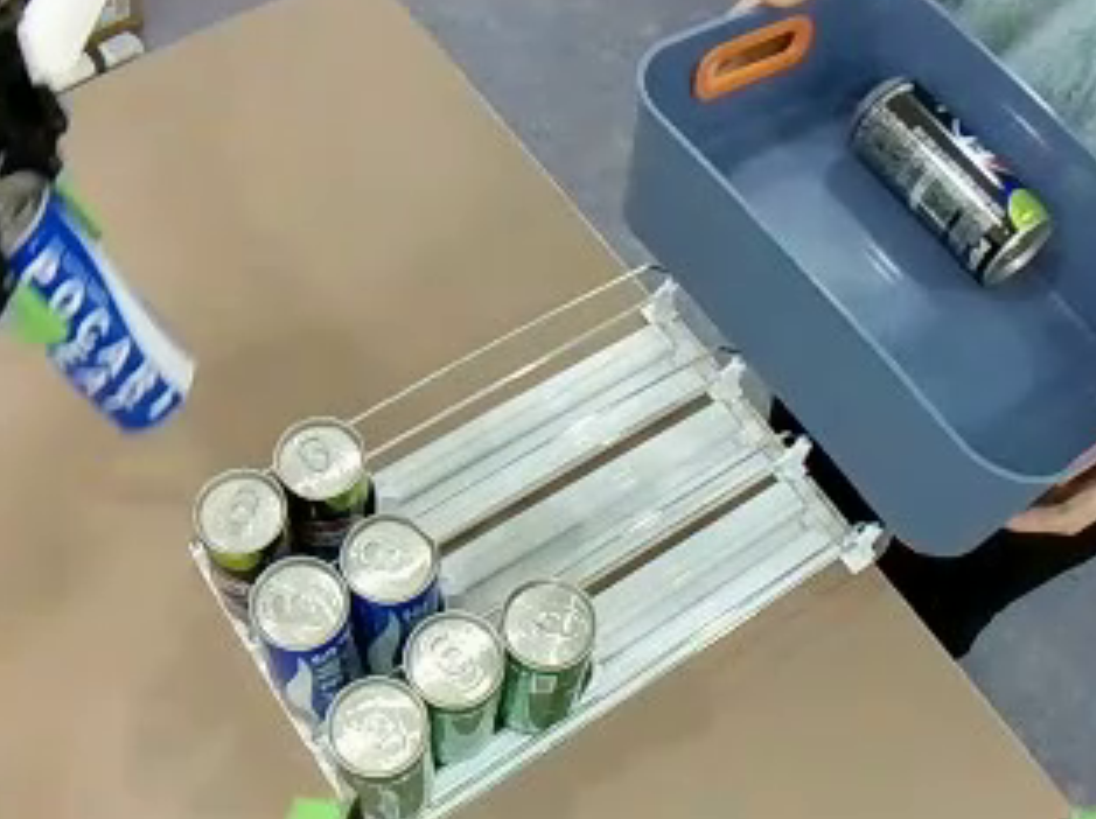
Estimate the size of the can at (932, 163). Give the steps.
Actual size ≈ 13.1 cm
Edge pixels: (867, 98), (1028, 259)
Size in the image = √((1028 − 867)² + (259 − 98)²) = 228 px
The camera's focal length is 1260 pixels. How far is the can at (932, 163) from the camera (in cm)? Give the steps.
Distance = focal length × actual size ÷ size in the image = 1260 × 13.1 ÷ 228 = 72.4 cm
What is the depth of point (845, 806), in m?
0.769
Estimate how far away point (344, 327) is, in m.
0.865
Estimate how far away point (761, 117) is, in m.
0.699
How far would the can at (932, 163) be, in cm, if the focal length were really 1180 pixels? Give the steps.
Distance = focal length × actual size ÷ size in the image = 1180 × 13.1 ÷ 228 = 67.8 cm
